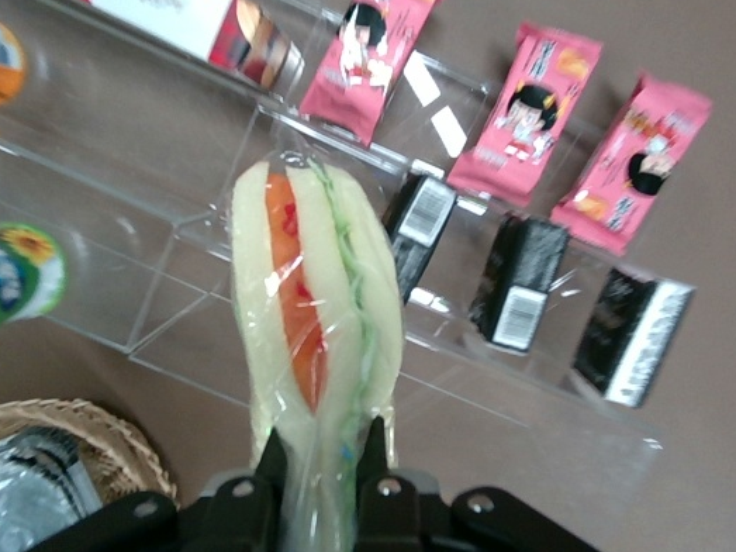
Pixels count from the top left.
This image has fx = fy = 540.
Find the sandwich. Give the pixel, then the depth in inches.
317,304, 5.6in
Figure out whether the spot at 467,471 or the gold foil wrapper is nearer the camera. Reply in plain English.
I can't tell, because I don't see any gold foil wrapper.
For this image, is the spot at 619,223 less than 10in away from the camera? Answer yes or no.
No
